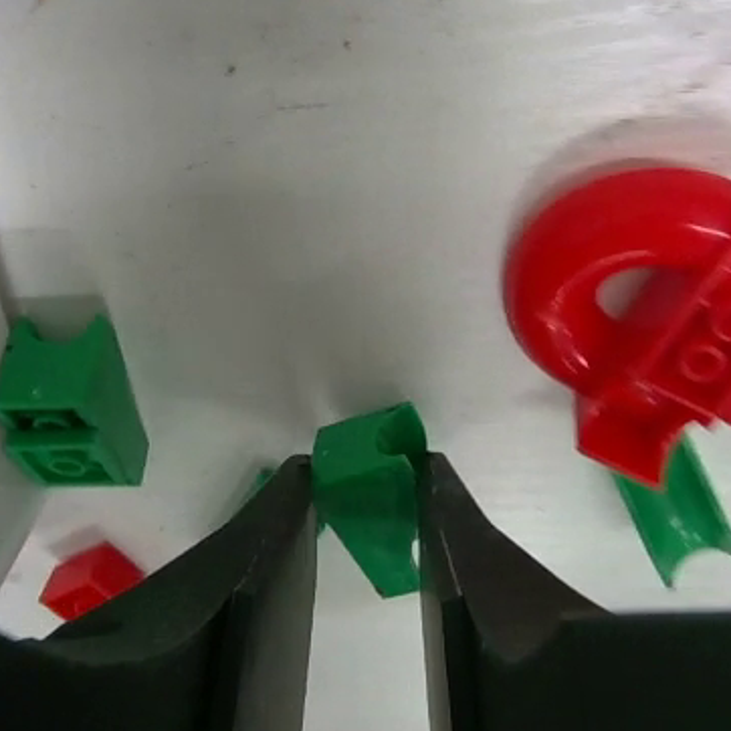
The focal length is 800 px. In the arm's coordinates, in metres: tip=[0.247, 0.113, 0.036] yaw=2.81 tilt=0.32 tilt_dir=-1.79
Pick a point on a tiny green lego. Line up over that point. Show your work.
Tiny green lego: at (63, 402)
Going straight down, the gripper lands at: (369, 470)
Error right in the picture ≈ -0.048 m
Error up in the picture ≈ 0.023 m
Picture right, in the arm's axes = (cos(yaw), sin(yaw)) = (cos(2.81), sin(2.81)) = (-0.946, 0.326)
Picture up, in the arm's axes = (-sin(yaw), cos(yaw)) = (-0.326, -0.946)
Move = error right × picture right + error up × picture up = -0.048 × (-0.946, 0.326) + 0.023 × (-0.326, -0.946) = (0.038, -0.037) m
New position = tip + move = (0.247, 0.113) + (0.038, -0.037) = (0.285, 0.076) m
Distance to move = √(0.038² + (-0.037)²) = 0.053 m
Lined up to begin with (within 0.02 m)? 0.053 ≥ 0.02, so no
